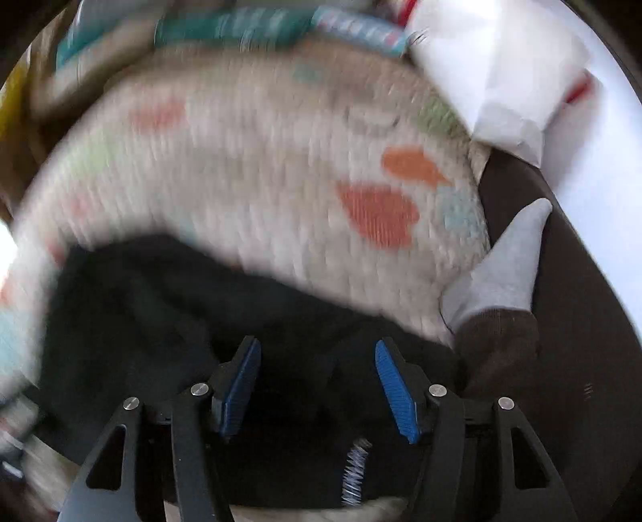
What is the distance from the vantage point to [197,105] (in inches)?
10.01

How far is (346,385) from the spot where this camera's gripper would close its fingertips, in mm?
43

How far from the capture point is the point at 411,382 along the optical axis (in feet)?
0.26

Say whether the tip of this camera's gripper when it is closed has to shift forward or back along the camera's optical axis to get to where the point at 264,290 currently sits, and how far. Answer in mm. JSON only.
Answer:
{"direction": "forward", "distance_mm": 39}

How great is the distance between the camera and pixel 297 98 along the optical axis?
29.7cm

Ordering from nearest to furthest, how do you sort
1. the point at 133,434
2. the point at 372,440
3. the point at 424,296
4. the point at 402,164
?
the point at 133,434 < the point at 372,440 < the point at 424,296 < the point at 402,164

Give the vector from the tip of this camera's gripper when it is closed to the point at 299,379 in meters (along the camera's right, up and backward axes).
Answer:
(-0.012, -0.028, -0.017)

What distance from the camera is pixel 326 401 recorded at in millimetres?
143

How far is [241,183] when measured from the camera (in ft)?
0.74

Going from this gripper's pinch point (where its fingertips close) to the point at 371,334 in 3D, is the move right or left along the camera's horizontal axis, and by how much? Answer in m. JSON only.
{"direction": "right", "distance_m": 0.037}

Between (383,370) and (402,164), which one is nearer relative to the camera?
(383,370)

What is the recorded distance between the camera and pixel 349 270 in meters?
0.22

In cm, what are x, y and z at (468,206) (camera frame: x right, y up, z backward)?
(21.3, 9.9, -29.1)

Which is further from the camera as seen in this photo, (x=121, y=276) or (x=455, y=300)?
(x=455, y=300)

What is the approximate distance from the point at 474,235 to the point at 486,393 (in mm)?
207

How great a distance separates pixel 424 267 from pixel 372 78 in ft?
1.20

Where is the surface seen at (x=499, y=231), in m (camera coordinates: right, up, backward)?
(0.263, 0.066, -0.280)

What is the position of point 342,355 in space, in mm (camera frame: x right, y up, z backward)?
(17, -51, -156)

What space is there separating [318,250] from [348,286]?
41mm

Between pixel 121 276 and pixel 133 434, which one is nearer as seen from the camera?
pixel 133 434

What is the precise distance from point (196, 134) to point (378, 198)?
0.23m

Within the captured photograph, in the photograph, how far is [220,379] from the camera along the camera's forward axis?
81mm

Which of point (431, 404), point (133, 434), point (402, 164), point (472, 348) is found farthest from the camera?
point (402, 164)

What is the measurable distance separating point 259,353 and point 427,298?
176 mm

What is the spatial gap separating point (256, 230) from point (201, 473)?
19.6 centimetres

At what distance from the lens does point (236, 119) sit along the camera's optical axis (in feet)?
0.84

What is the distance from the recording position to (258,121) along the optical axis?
0.26 m
